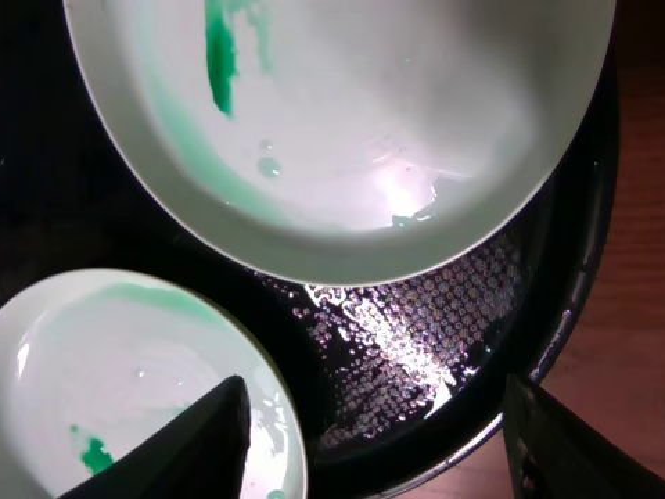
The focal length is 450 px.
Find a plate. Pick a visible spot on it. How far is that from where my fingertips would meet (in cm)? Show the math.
Where the fingertips would meet: at (367, 412), depth ~ 9.5 cm
Plate: at (342, 132), depth ~ 17.9 cm
Ahead = object depth - fingertip depth = 17.9 - 9.5 = 8.4 cm
Right of the fingertips ~ -1.0 cm
Down from the fingertips ~ -8.1 cm
Total distance = sqrt(ahead**2 + right**2 + down**2) = sqrt(8.4**2 + (-1.0)**2 + (-8.1)**2) = 11.7 cm
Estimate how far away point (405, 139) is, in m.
0.175
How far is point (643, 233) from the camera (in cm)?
17.4
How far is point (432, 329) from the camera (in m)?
0.202
